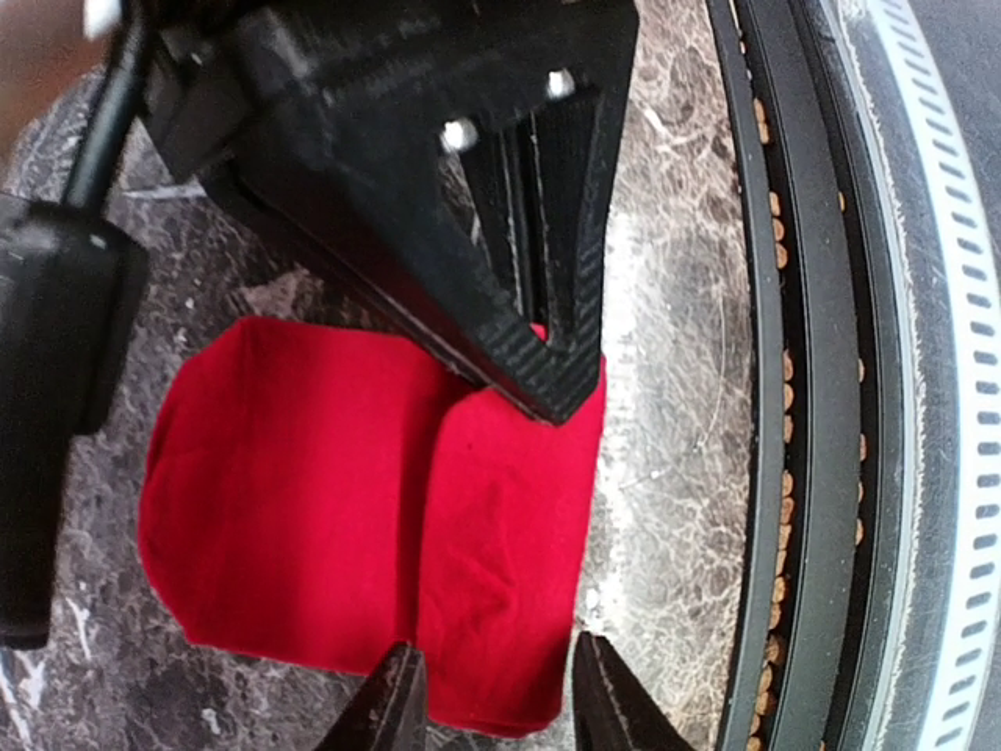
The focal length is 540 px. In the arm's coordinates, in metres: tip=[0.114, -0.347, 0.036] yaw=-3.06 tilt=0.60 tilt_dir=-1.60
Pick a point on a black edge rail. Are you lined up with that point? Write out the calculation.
Black edge rail: at (767, 298)
Spot straight below the gripper: (499, 657)
Error right in the picture: about 0.079 m
Error up in the picture: about 0.080 m
Picture right, in the arm's axes = (cos(yaw), sin(yaw)) = (cos(-3.06), sin(-3.06)) = (-0.997, -0.082)
Picture up, in the arm's axes = (-sin(yaw), cos(yaw)) = (0.082, -0.997)
Move = error right * picture right + error up * picture up = 0.079 * (-0.997, -0.082) + 0.080 * (0.082, -0.997) = (-0.072, -0.086) m
New position = tip + move = (0.114, -0.347) + (-0.072, -0.086) = (0.042, -0.433) m
Length of the move = sqrt((-0.072)^2 + (-0.086)^2) = 0.112 m
Lined up (within 0.02 m)? 0.112 >= 0.02, so no
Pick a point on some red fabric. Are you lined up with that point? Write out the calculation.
Red fabric: at (346, 504)
Spot straight below the gripper: (499, 657)
Error right in the picture: about -0.032 m
Error up in the picture: about 0.028 m
Picture right, in the arm's axes = (cos(yaw), sin(yaw)) = (cos(-3.06), sin(-3.06)) = (-0.997, -0.082)
Picture up, in the arm's axes = (-sin(yaw), cos(yaw)) = (0.082, -0.997)
Move = error right * picture right + error up * picture up = -0.032 * (-0.997, -0.082) + 0.028 * (0.082, -0.997) = (0.034, -0.025) m
New position = tip + move = (0.114, -0.347) + (0.034, -0.025) = (0.148, -0.372) m
Length of the move = sqrt(0.034^2 + (-0.025)^2) = 0.042 m
Lined up (within 0.02 m)? 0.042 >= 0.02, so no
